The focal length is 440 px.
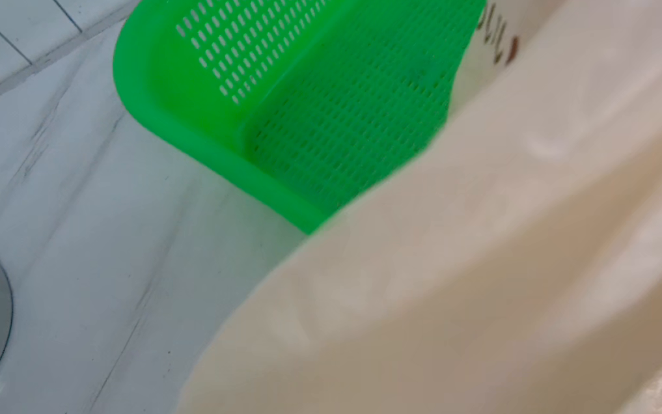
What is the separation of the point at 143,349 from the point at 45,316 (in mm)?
77

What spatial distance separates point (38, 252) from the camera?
0.377 m

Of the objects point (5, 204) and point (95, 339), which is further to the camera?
point (5, 204)

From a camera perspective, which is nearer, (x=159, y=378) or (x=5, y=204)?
(x=159, y=378)

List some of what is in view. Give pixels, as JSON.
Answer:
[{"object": "pale-orange plastic bag", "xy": [453, 356]}]

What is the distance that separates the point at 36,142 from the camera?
1.393ft

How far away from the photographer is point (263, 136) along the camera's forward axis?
1.258ft

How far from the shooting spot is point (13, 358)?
34.2cm

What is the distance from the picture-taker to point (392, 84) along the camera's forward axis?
38.5cm

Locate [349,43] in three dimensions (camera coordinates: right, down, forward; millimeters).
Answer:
(22, -131, 412)

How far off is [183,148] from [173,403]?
0.515 feet

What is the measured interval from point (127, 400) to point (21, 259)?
0.447ft

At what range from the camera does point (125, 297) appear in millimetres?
347

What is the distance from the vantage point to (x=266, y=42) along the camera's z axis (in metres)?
0.391

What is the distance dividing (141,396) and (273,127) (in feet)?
0.688

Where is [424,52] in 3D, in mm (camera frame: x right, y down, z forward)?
(85, -124, 394)

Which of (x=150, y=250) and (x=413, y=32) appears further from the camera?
(x=413, y=32)

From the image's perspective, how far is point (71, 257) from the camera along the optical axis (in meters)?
0.370
